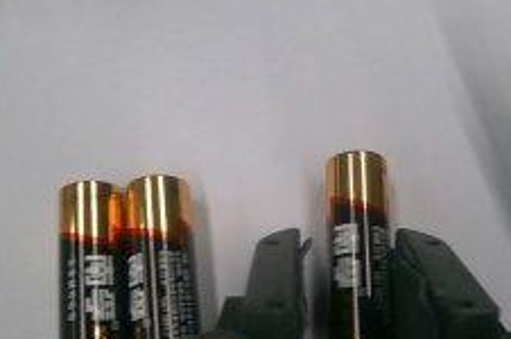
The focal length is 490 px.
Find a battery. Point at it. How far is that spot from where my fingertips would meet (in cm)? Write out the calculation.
Where the fingertips would meet: at (343, 268), depth ≈ 11.2 cm
Battery: at (356, 168), depth ≈ 9.3 cm
Forward = object depth - fingertip depth = 9.3 - 11.2 = -1.9 cm
Right of the fingertips ≈ 0.1 cm
Down from the fingertips ≈ -2.0 cm
Distance = √(forward² + right² + down²) = √((-1.9)² + 0.1² + (-2.0)²) = 2.8 cm
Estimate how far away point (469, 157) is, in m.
0.12
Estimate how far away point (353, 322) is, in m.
0.09
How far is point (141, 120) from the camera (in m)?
0.13
